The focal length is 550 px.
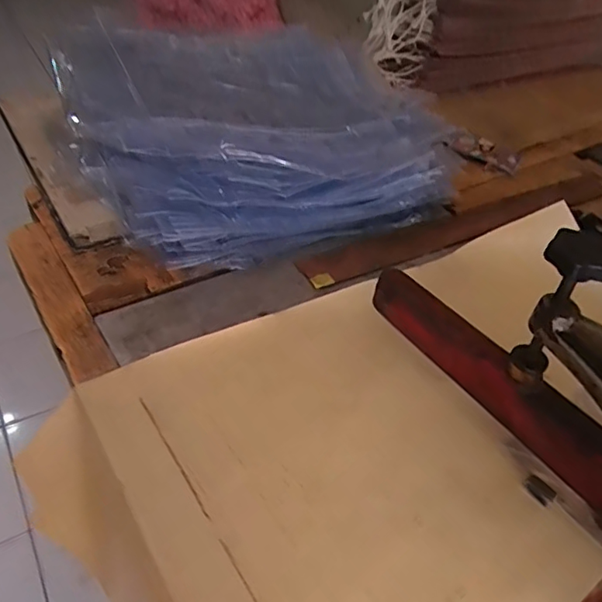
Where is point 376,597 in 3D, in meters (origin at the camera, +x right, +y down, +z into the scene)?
(0.042, 0.165, 0.303)

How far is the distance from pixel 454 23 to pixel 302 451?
77.9cm

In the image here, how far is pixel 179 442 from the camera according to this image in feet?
1.18

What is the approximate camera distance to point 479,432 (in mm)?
396

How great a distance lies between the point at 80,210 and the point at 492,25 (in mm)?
755

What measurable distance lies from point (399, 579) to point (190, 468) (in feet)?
0.46

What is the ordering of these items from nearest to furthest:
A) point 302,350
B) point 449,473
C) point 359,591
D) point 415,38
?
point 359,591 → point 449,473 → point 302,350 → point 415,38

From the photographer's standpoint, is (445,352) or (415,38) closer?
(445,352)

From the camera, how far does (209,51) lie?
2.319ft

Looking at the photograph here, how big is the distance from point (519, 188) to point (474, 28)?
35.9 centimetres

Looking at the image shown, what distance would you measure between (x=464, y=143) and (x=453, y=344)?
0.47 m

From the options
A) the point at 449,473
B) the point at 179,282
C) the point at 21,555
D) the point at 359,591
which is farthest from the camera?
the point at 21,555

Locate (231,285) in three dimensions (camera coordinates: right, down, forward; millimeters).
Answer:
(-64, -14, 499)

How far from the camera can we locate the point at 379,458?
1.222 feet

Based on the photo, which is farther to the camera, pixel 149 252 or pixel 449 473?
pixel 149 252

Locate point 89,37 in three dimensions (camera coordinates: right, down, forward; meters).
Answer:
(-0.258, -0.322, 0.667)

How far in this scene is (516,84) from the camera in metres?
1.01

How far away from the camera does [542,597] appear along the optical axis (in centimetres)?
30.7

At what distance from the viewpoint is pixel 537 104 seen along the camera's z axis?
0.94 m

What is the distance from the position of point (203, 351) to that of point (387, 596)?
0.21 metres

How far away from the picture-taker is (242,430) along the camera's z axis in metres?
0.37

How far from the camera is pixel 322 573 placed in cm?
31.2

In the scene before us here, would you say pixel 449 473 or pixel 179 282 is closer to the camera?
pixel 449 473
